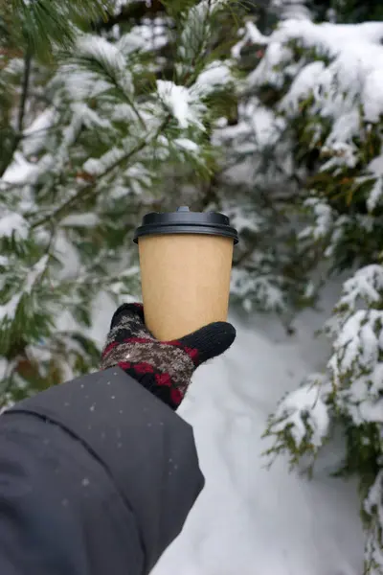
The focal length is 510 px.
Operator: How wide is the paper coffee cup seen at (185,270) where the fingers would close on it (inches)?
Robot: 3.3 in
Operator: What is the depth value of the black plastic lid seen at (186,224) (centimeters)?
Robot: 45.3 cm
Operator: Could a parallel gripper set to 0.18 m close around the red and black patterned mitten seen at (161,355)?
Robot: yes
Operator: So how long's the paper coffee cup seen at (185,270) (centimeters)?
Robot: 11.7 cm
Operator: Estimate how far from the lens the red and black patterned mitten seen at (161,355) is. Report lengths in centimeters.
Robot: 41.5 cm
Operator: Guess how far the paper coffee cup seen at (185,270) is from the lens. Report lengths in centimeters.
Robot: 46.4 cm
